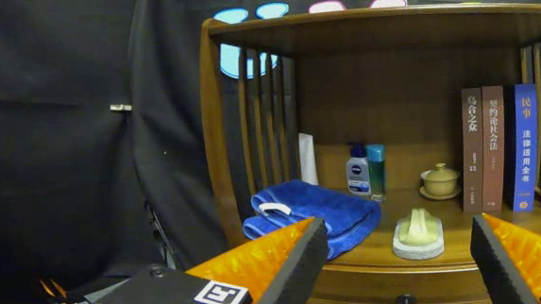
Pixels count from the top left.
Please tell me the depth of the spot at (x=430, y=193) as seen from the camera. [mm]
approximately 580 mm
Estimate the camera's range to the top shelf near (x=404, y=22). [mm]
approximately 346 mm
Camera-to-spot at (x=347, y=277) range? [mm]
approximately 414 mm
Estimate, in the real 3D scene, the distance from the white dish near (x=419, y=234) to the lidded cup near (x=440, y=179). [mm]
approximately 216 mm
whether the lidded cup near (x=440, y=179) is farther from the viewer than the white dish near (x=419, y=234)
yes
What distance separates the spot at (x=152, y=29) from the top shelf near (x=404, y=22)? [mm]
approximately 1295 mm
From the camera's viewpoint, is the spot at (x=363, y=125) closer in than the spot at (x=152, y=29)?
yes
